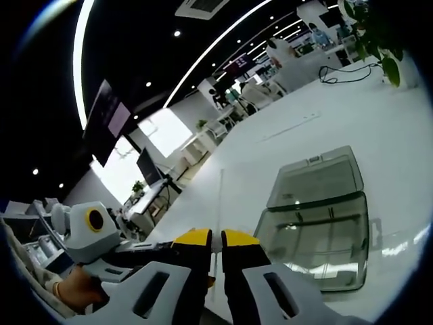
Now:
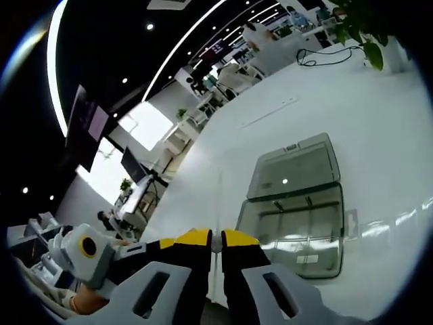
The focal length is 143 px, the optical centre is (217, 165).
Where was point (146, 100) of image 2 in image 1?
[168, 107]
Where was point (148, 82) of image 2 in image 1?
[171, 89]
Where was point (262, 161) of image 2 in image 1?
[284, 172]
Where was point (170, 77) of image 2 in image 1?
[193, 87]
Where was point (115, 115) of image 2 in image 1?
[135, 117]
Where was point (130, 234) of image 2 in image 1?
[135, 236]
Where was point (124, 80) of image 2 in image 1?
[148, 84]
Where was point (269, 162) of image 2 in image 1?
[291, 173]
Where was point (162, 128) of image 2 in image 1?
[181, 136]
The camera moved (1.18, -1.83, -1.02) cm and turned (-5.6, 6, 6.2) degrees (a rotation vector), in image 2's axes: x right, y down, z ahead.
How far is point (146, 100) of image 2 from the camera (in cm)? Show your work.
Same point in image 1: (168, 107)
Lens distortion: too large to triangulate
Estimated depth ≈ 488.1 cm
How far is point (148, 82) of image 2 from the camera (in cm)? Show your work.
Same point in image 1: (171, 89)
Lens distortion: too large to triangulate
Estimated depth ≈ 428.6 cm
